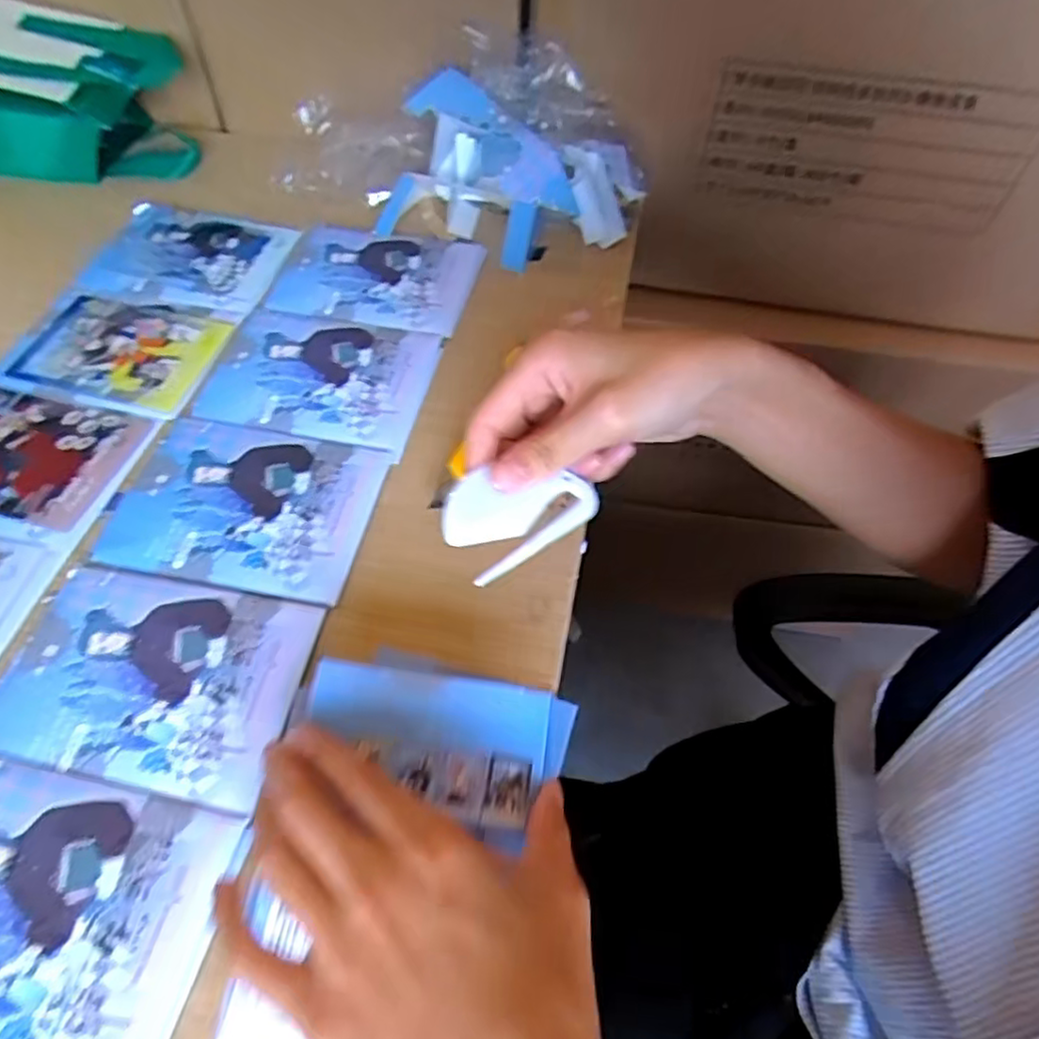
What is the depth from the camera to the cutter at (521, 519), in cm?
30.7
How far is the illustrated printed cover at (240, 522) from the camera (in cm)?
40.0
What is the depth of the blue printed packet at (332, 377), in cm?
46.1
